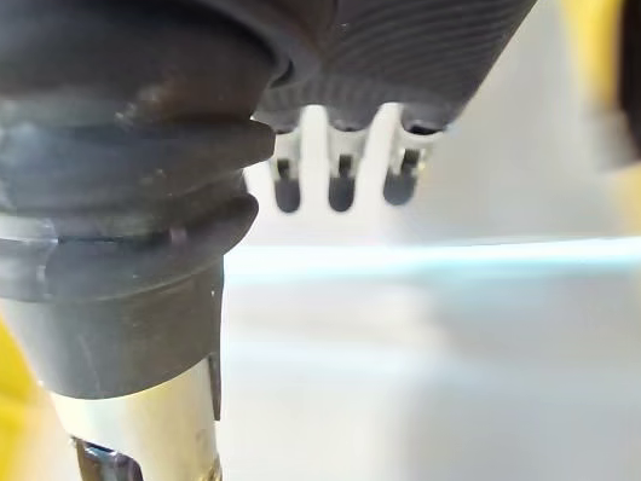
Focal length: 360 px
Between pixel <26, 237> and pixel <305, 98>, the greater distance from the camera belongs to pixel <305, 98>.
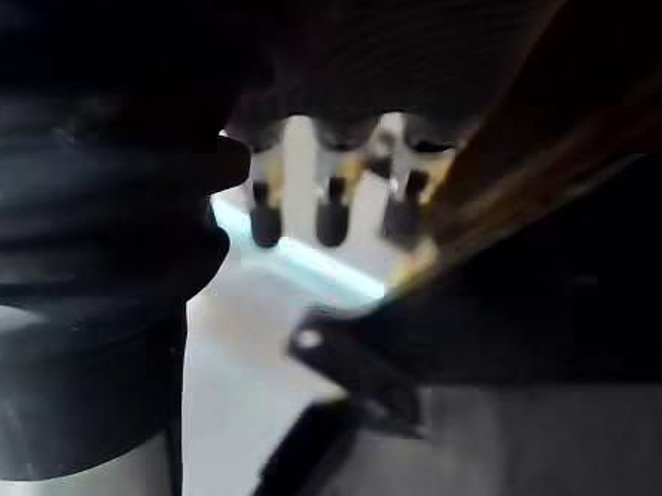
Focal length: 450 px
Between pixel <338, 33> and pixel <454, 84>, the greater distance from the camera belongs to pixel <454, 84>.
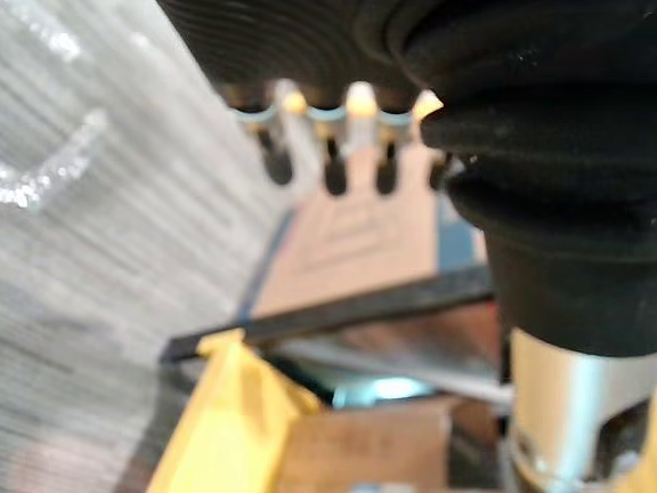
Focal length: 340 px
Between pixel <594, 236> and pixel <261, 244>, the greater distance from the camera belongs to pixel <261, 244>.
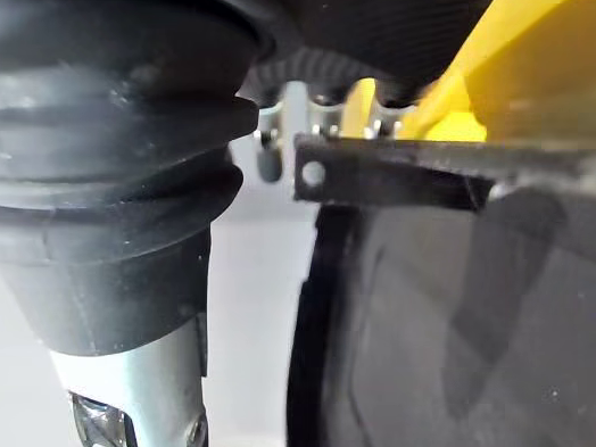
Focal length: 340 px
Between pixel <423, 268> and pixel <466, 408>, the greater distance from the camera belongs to pixel <423, 268>.
